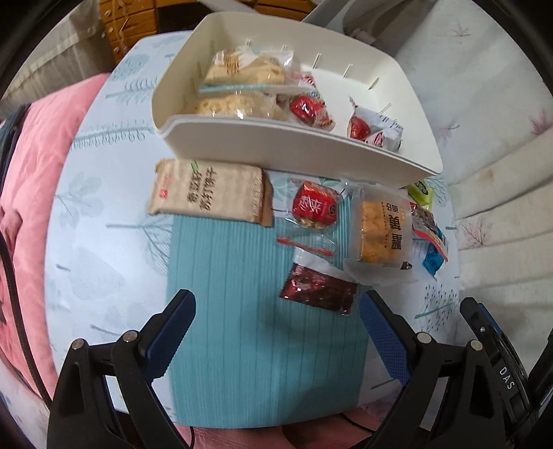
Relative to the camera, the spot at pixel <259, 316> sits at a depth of 0.205 metres.
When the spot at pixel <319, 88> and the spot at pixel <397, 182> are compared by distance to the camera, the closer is the spot at pixel <397, 182>.
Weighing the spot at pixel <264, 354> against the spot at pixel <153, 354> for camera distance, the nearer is the spot at pixel <153, 354>.
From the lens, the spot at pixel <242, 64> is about 0.199 metres away.
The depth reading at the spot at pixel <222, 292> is 0.202 metres.
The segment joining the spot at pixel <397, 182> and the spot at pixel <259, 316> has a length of 0.227 metres.
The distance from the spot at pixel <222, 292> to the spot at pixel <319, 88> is 0.328 metres.
